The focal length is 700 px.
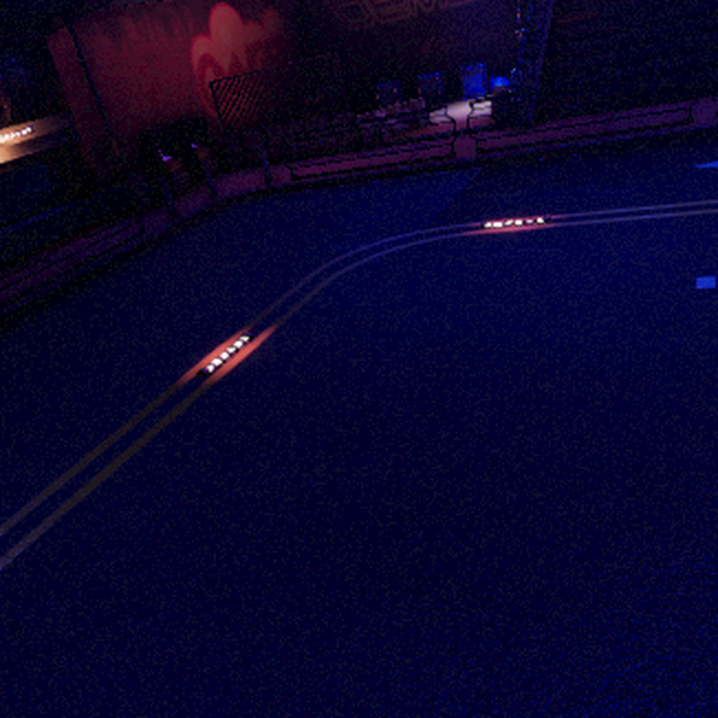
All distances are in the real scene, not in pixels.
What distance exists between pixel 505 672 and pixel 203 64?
81.3ft

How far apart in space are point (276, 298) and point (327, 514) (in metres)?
6.14

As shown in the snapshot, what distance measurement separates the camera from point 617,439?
614 cm

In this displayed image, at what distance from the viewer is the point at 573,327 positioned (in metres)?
8.29

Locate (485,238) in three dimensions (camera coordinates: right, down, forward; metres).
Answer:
(2.15, -2.02, 12.04)

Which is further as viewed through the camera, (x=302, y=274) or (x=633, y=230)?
(x=302, y=274)

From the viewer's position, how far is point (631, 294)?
8.76m

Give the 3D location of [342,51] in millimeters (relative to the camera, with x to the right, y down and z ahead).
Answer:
(-699, -12999, 30296)

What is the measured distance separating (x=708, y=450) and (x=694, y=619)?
1840mm

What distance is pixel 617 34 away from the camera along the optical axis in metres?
20.1

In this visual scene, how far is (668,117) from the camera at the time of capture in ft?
54.1

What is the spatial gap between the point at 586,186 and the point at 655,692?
11.3 meters

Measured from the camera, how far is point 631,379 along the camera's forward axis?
696 cm

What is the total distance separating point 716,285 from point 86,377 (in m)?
8.56

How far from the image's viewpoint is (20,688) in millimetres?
5048

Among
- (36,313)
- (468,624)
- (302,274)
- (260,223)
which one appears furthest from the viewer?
(260,223)

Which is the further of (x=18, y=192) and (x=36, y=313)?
(x=18, y=192)

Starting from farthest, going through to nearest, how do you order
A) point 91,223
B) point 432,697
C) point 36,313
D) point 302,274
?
1. point 91,223
2. point 36,313
3. point 302,274
4. point 432,697

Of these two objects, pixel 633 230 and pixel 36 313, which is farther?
pixel 36 313

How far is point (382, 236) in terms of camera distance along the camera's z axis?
44.6 feet

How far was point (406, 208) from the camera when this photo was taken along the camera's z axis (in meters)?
15.2

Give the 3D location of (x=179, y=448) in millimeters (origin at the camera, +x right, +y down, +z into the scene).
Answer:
(-1984, 998, 7776)

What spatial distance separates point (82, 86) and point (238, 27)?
28.5 ft
